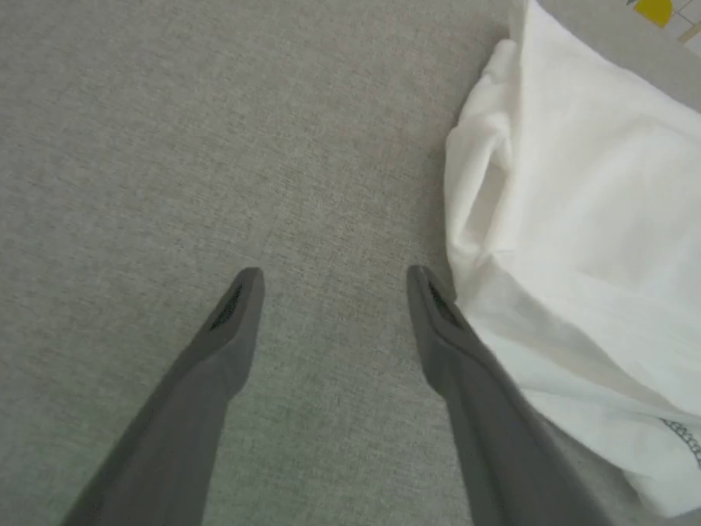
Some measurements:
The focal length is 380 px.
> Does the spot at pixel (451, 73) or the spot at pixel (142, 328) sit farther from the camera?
the spot at pixel (451, 73)
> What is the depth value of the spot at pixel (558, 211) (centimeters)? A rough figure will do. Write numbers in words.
nineteen centimetres
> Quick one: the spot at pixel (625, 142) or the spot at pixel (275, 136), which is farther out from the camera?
the spot at pixel (625, 142)
